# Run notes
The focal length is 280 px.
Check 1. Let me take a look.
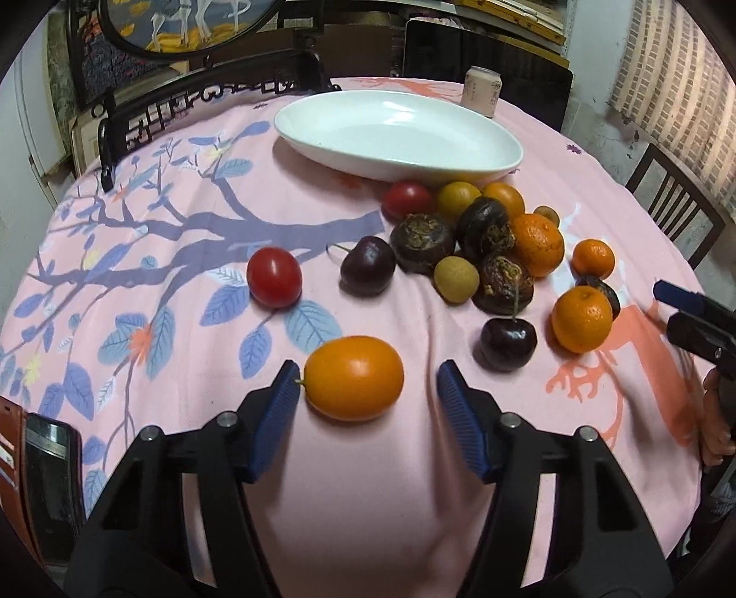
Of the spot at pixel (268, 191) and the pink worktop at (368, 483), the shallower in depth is the pink worktop at (368, 483).
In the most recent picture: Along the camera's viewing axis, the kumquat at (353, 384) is 0.10 meters out.
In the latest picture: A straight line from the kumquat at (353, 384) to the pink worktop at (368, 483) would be 0.05 meters long.
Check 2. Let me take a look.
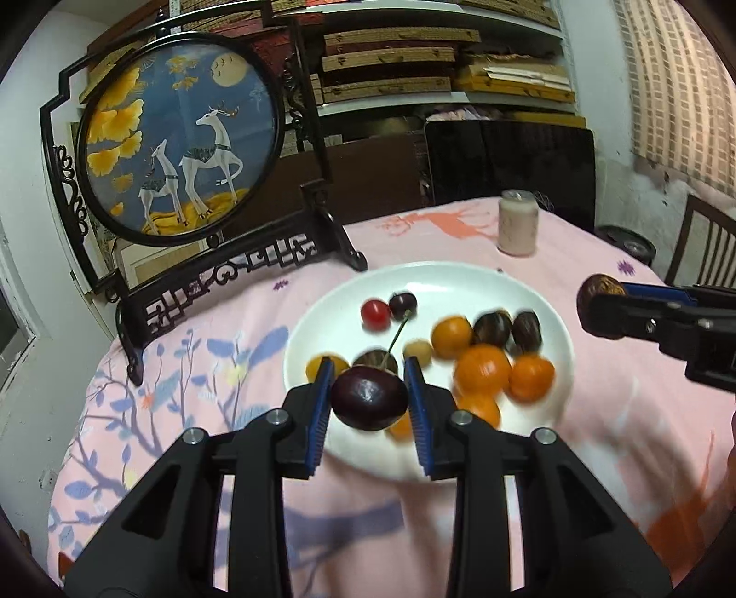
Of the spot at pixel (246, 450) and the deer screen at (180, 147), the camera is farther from the deer screen at (180, 147).
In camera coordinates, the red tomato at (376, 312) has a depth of 0.28 meters.
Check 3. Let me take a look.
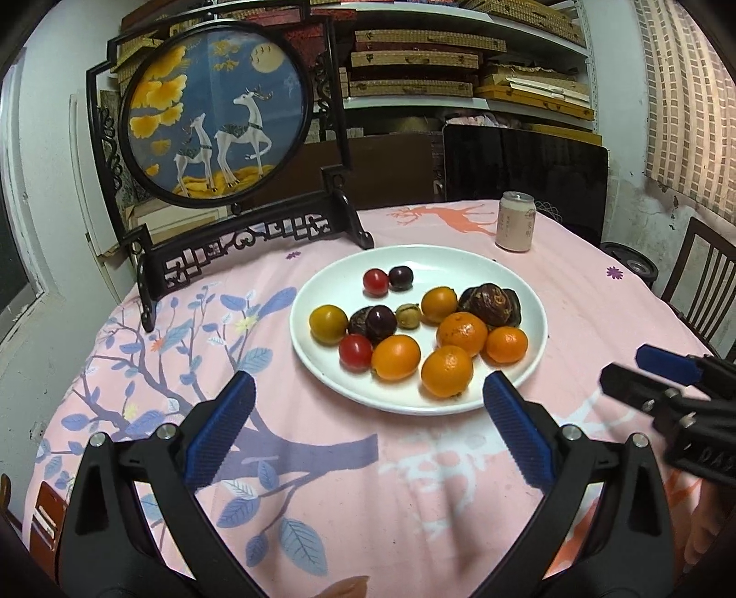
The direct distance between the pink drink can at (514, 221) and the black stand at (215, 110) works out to 0.48 meters.
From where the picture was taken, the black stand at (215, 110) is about 0.30 meters away.
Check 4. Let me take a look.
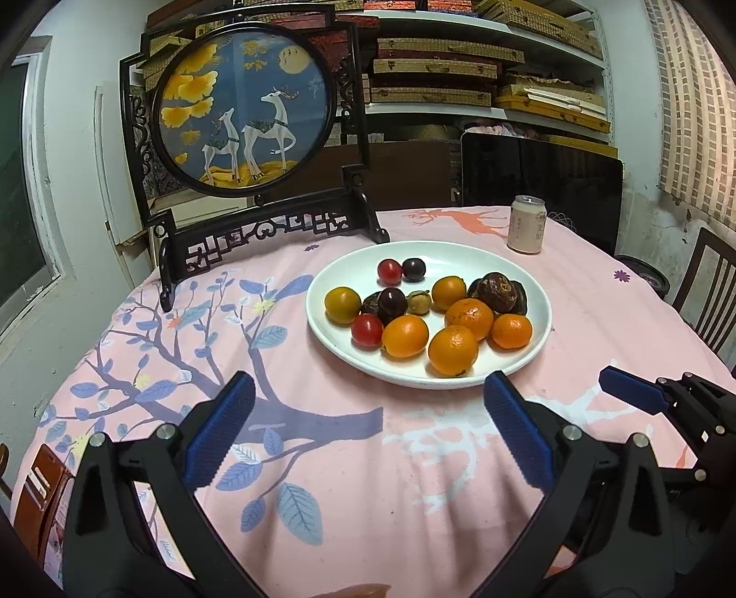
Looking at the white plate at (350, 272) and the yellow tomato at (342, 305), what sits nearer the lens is the yellow tomato.
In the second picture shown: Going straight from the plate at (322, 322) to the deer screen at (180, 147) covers 0.29 meters.
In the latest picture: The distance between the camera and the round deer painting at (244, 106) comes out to 0.34 meters.
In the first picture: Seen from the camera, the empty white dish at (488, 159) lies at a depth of 0.26 meters.
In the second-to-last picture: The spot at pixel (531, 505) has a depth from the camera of 0.13 meters.
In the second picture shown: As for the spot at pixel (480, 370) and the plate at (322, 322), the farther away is the plate at (322, 322).
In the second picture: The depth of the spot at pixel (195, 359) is 0.29 meters.
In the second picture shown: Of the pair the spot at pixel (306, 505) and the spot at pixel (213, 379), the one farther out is the spot at pixel (213, 379).
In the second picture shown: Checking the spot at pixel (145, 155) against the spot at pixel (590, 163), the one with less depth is the spot at pixel (145, 155).
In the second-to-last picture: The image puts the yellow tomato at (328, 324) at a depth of 0.25 meters.
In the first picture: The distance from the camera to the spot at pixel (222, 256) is 0.16 meters.
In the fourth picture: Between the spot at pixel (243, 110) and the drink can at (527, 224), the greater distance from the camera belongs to the drink can at (527, 224).
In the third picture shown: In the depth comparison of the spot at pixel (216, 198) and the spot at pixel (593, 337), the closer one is the spot at pixel (593, 337).
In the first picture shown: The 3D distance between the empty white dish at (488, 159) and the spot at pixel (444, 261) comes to 0.19 meters.
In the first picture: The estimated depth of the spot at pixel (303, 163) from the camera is 0.23 meters.
